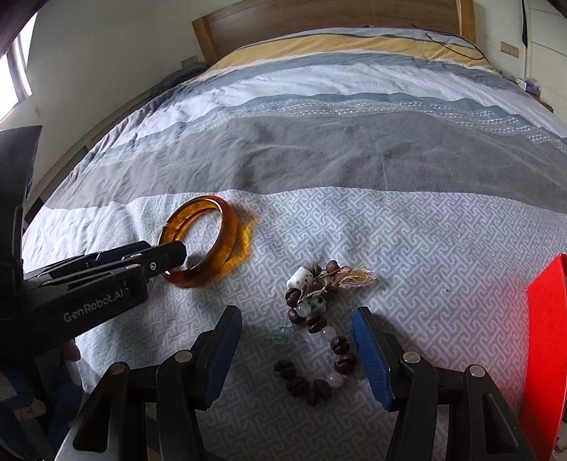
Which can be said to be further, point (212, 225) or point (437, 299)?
point (212, 225)

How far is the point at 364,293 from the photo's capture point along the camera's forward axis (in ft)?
0.37

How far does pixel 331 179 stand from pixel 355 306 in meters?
0.10

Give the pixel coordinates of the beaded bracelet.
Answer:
[318,334]

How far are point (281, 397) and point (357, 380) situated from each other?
0.118ft

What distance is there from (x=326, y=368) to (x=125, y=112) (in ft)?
6.21

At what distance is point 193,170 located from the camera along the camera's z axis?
0.24m

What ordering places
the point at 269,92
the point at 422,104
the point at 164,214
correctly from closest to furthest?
the point at 164,214 → the point at 422,104 → the point at 269,92

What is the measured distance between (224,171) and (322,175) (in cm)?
9.7

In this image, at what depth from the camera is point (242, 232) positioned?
166 mm

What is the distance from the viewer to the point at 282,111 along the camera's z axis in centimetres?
30.2

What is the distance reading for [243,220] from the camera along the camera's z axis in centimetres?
17.2

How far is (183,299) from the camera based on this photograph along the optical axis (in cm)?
13.9

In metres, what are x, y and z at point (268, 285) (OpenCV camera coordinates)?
(-0.008, 0.031, 0.133)

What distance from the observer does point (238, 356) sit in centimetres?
10.8

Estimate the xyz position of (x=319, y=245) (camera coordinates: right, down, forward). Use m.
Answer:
(0.022, 0.009, 0.141)

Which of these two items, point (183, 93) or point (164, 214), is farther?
point (183, 93)

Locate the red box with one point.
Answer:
(545, 334)

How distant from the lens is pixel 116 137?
0.67m
